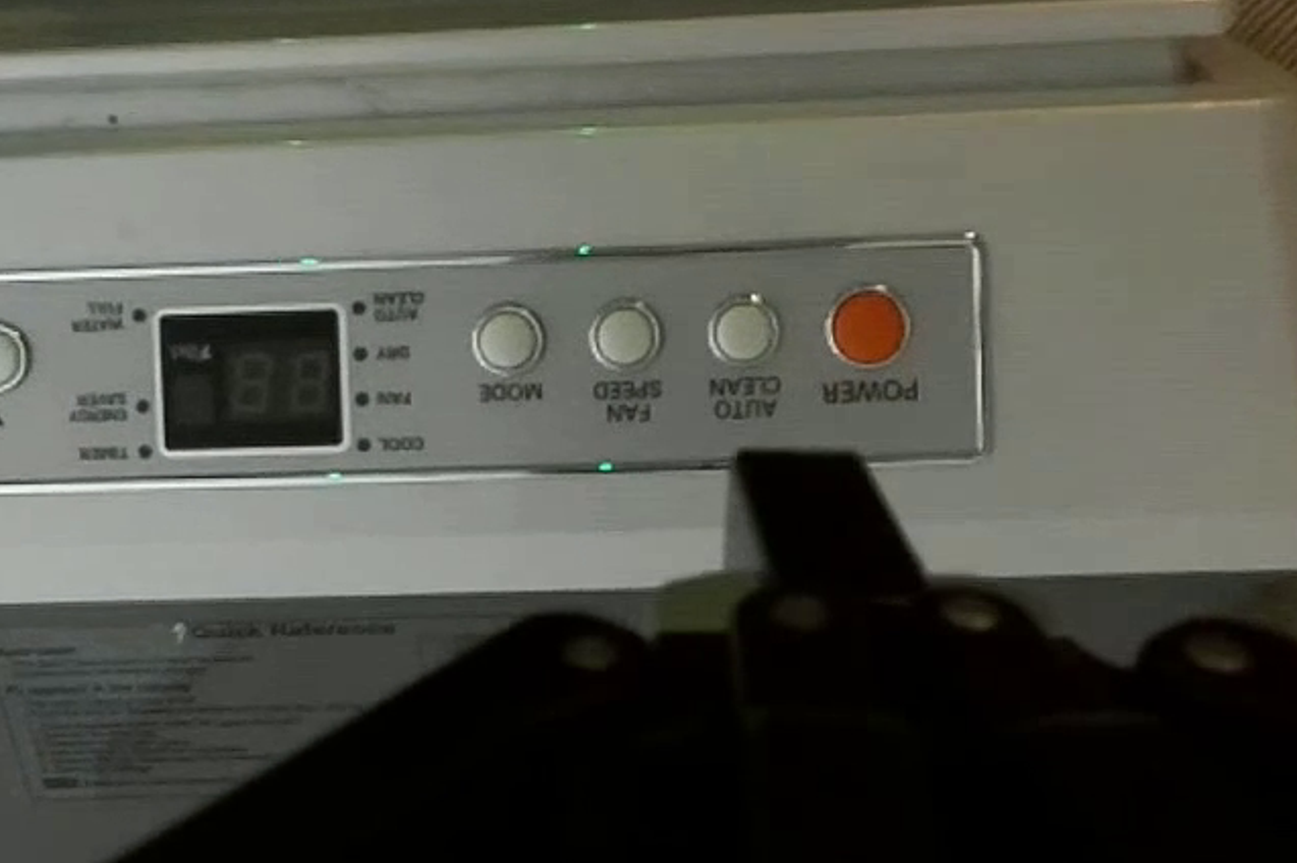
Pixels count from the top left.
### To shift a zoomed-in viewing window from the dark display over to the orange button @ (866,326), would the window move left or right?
right

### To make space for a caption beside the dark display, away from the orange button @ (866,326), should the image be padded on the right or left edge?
left

